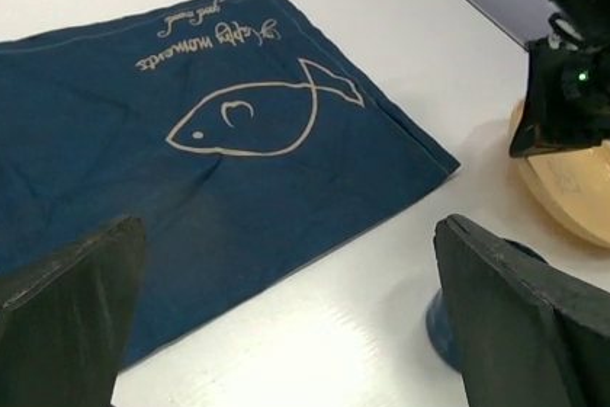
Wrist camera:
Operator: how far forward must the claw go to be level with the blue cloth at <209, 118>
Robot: 31.1 cm.
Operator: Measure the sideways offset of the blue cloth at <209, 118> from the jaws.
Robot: 9.6 cm left.
